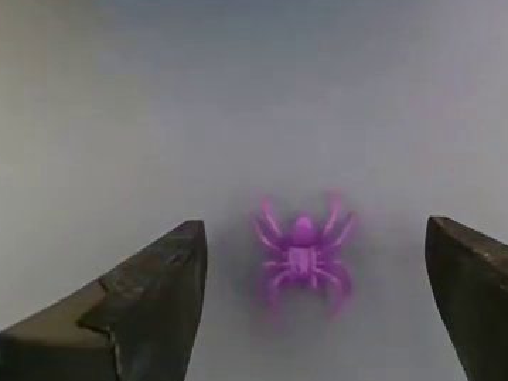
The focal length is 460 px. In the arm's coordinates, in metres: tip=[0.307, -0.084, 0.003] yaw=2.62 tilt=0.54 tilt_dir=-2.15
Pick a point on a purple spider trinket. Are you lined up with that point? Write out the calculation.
Purple spider trinket: at (303, 264)
Going straight down, the gripper lands at: (313, 248)
Gap right in the picture ≈ -0.002 m
Gap up in the picture ≈ -0.004 m
Picture right, in the arm's axes = (cos(yaw), sin(yaw)) = (cos(2.62), sin(2.62)) = (-0.867, 0.498)
Picture up, in the arm's axes = (-sin(yaw), cos(yaw)) = (-0.498, -0.867)
Move = gap right × picture right + gap up × picture up = -0.002 × (-0.867, 0.498) + (-0.004) × (-0.498, -0.867) = (0.004, 0.002) m
New position = tip + move = (0.307, -0.084) + (0.004, 0.002) = (0.311, -0.082) m
Distance to move = √(0.004² + 0.002²) = 0.004 m
Lined up (within 0.02 m)? 0.004 < 0.02, so yes
